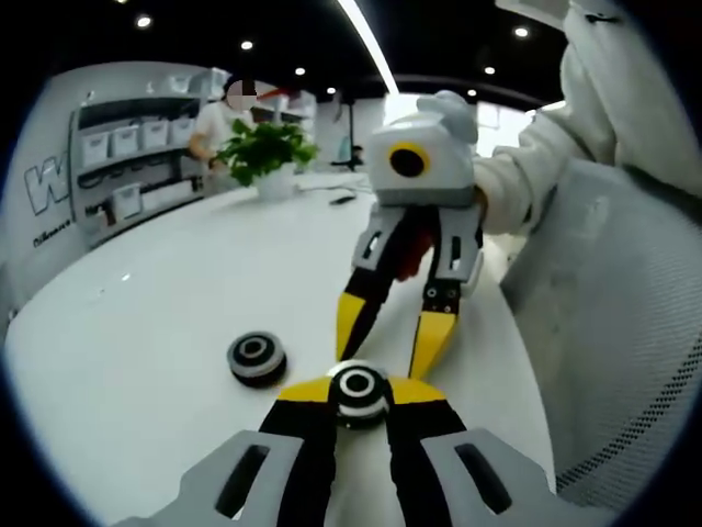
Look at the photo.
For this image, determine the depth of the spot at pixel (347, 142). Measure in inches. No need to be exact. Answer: It's roughly 75 in from the lens.
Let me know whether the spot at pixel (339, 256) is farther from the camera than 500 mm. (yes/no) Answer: no
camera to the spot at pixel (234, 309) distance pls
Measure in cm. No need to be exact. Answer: Looks like 21 cm.
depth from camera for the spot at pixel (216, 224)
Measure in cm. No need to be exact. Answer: I'd say 51 cm.
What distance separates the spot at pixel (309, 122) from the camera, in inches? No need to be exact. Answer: It's about 156 in away.
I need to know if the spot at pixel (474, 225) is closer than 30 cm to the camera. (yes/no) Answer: yes
